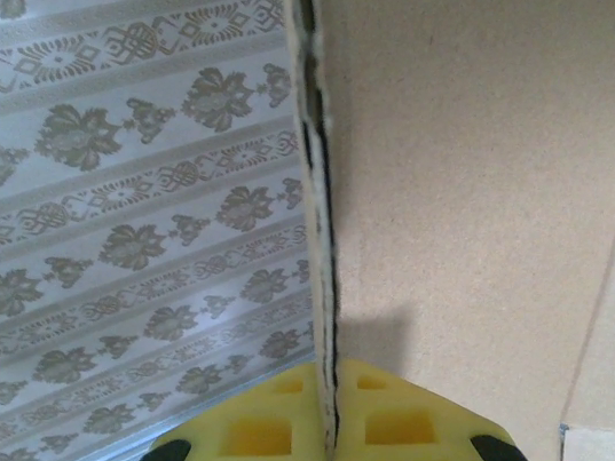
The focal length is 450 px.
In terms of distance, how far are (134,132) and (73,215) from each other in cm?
11.0

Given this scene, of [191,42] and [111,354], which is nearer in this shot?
[191,42]

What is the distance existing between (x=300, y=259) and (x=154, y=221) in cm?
21.4

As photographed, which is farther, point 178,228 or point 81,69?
point 178,228

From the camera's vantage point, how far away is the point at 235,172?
509 millimetres

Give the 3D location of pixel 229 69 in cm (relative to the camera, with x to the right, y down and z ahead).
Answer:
(-7.6, -15.8, 43.6)

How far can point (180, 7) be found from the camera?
0.388 metres

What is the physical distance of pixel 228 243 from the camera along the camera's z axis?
566mm

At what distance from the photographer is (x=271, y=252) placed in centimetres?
60.4

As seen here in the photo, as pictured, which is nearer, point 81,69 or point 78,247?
point 81,69

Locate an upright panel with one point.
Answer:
(494,176)

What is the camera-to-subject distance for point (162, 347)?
0.626 meters

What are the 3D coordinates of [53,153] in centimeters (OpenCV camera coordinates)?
(-23.5, -7.1, 41.8)

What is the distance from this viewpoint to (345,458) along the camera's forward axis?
0.061 m

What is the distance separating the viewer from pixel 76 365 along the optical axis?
58.0 centimetres

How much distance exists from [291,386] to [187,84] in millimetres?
402

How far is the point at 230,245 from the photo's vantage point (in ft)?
1.866
